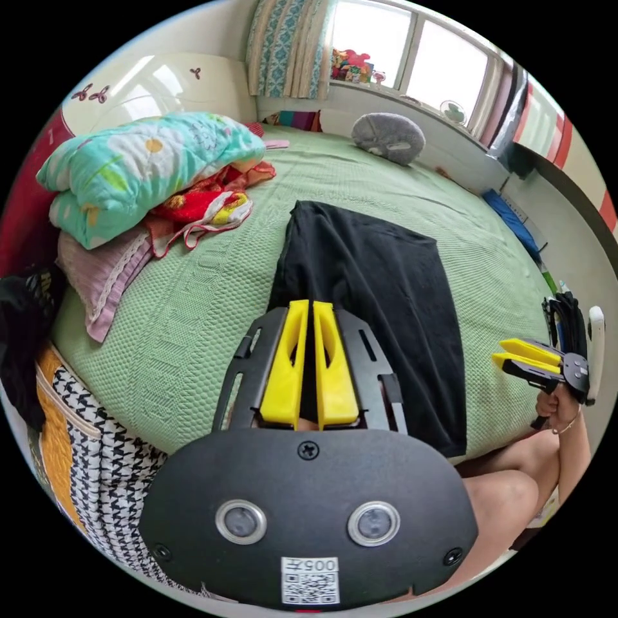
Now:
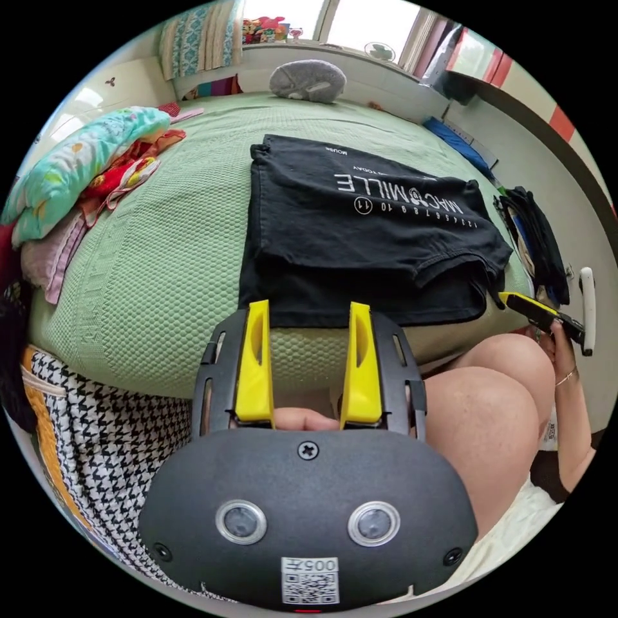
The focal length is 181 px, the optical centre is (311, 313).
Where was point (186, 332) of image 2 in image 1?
hidden
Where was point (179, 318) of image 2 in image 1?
hidden
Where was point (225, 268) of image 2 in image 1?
hidden
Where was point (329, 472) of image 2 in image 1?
on the gripper
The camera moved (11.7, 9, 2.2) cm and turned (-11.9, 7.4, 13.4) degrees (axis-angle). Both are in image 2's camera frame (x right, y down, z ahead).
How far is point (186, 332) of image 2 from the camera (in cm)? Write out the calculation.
Same point in image 1: hidden, so can't triangulate
Depth ≈ 15.2 cm
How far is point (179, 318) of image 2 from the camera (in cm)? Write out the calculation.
Same point in image 1: hidden, so can't triangulate
Depth ≈ 15.3 cm
